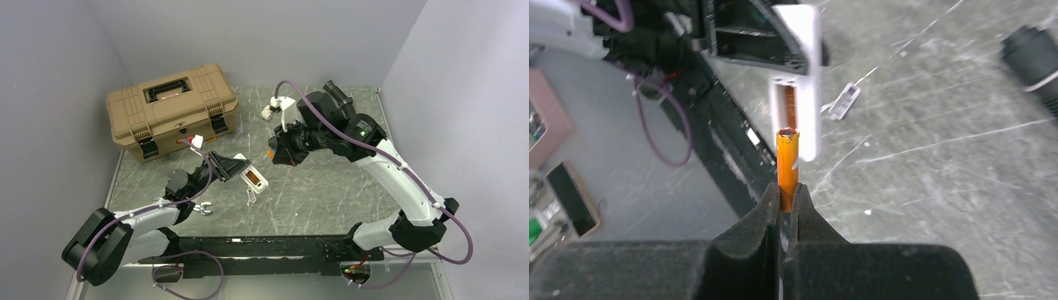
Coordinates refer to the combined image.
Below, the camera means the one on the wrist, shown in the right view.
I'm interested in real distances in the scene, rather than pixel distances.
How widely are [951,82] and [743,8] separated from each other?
1.045 feet

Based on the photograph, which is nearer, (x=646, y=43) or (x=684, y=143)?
(x=646, y=43)

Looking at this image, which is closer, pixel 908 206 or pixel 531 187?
pixel 908 206

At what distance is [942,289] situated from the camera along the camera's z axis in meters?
0.029

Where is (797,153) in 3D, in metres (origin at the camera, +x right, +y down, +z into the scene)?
(0.002, 0.002, 0.135)

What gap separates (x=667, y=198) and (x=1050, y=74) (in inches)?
24.59

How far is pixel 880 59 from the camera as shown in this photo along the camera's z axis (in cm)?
42.9

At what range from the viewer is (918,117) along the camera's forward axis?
418mm

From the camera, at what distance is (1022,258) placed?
1.273ft

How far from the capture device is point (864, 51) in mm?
435

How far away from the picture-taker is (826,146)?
0.465 metres

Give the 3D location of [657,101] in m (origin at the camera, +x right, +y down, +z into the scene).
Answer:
(-0.264, -0.093, 0.560)

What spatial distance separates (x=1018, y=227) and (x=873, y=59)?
12.34 inches

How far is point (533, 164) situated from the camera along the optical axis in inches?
26.19

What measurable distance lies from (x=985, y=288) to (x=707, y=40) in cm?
48.4

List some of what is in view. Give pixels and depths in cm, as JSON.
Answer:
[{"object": "black corrugated hose", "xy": [1038, 56], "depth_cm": 32.4}, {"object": "remote", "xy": [809, 113], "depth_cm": 24.3}]

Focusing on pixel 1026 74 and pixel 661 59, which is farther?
pixel 661 59

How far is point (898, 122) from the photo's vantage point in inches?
16.83
